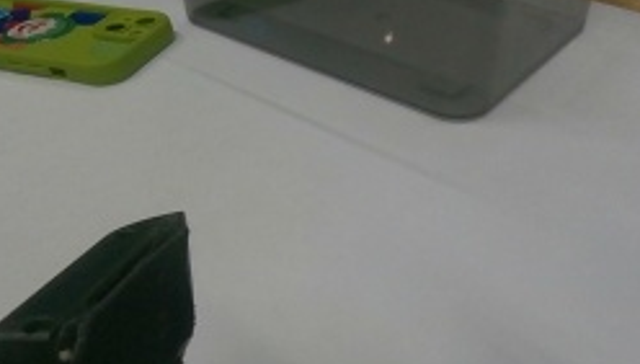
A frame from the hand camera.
Compare the spot at pixel (450, 282) with the spot at pixel (354, 127): which one is closer to the camera? -> The spot at pixel (450, 282)
Which of the spot at pixel (210, 145) and the spot at pixel (261, 63) is at the greater distance from the camera? -> The spot at pixel (261, 63)
Compare the depth of the spot at pixel (308, 76) and the spot at pixel (1, 347); which is closer to the camera? -> The spot at pixel (1, 347)
Please tell me the depth of the spot at pixel (468, 32) as seen from the camera. -> 24.9cm
Judging from the image, how far is the spot at pixel (1, 347) from the spot at pixel (354, 127)? -> 22.8cm
